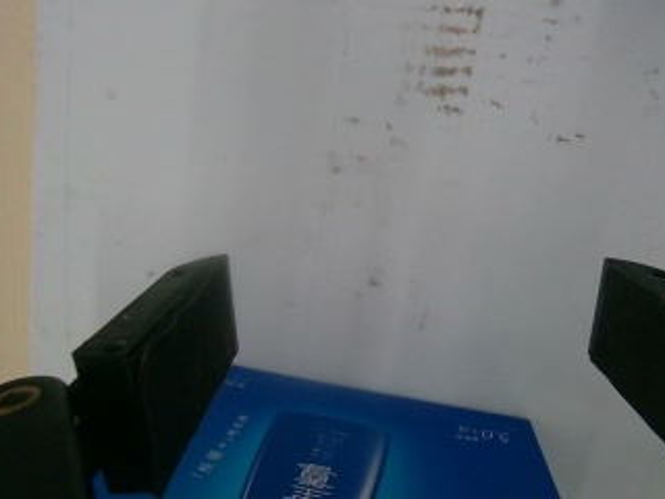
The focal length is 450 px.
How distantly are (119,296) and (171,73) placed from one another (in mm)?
157

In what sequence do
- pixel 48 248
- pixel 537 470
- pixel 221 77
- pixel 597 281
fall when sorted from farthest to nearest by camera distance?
pixel 48 248 → pixel 221 77 → pixel 597 281 → pixel 537 470

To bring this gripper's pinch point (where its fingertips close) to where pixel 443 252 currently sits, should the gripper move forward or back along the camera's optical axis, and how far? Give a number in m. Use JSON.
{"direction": "forward", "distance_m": 0.169}

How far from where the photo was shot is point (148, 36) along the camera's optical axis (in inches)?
11.54

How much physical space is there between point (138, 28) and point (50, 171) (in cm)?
11.4

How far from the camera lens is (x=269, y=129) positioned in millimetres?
289

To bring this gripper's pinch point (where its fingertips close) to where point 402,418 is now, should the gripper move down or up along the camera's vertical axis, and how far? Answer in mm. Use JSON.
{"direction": "down", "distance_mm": 97}

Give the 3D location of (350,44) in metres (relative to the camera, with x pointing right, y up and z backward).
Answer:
(0.011, 0.123, -0.270)

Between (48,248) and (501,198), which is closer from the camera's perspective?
(501,198)

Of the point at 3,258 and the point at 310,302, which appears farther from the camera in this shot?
the point at 3,258

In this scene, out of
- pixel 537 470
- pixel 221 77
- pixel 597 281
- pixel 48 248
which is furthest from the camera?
pixel 48 248

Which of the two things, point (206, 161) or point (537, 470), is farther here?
point (206, 161)

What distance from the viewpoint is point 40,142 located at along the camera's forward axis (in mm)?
320

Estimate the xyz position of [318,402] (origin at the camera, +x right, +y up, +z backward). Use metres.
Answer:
(-0.008, -0.096, -0.284)

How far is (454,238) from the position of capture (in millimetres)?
278

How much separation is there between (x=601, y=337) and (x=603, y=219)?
0.687 feet

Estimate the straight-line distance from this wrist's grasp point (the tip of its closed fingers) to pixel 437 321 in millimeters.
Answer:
188

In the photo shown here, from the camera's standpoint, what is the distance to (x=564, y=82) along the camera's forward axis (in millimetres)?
251

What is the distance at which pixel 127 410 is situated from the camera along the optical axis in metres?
0.067

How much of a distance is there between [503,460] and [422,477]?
0.054m

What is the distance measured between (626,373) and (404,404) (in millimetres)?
229

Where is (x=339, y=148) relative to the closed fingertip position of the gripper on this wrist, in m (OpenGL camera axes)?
(-0.014, 0.070, -0.170)

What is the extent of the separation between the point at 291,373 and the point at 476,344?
0.418 ft

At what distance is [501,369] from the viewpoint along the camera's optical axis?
287 mm

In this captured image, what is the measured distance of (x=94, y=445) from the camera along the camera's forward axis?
0.069 metres

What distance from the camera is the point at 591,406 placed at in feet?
0.920

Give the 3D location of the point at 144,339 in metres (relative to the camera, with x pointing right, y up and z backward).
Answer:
(-0.028, -0.013, -0.069)
